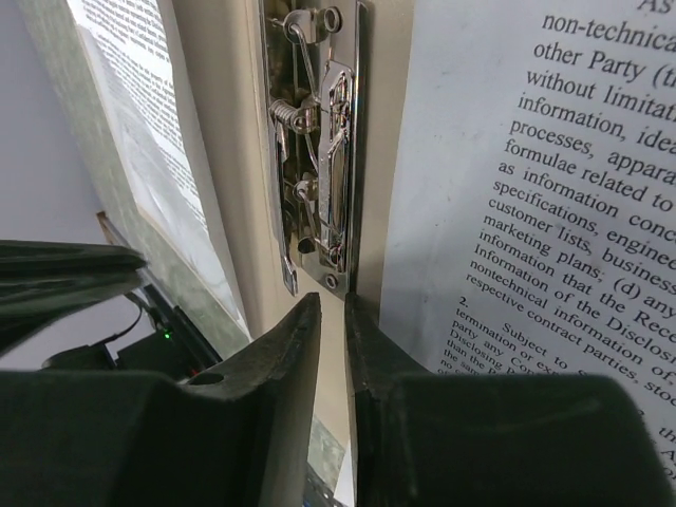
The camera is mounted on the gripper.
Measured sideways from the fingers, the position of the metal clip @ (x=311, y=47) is 0.004 m left.
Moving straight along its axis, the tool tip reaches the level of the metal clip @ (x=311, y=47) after 0.029 m.
